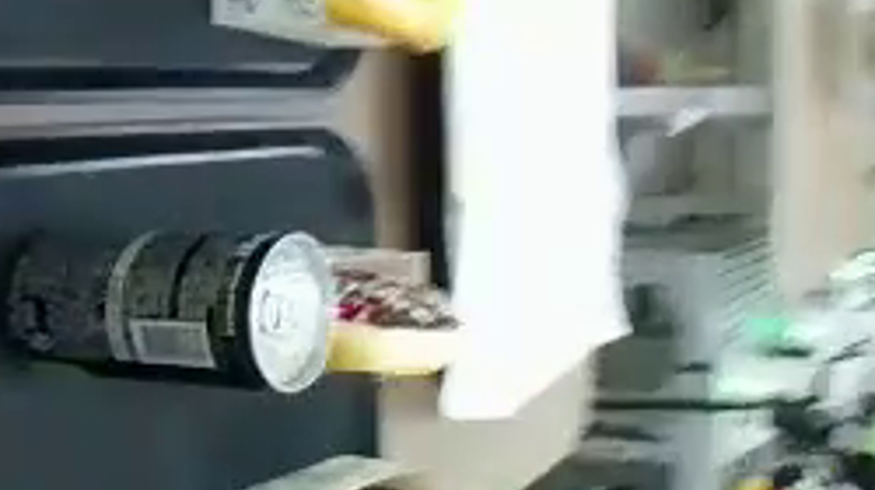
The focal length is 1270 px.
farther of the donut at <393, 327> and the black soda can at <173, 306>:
donut
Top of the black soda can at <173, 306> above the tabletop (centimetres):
10.9
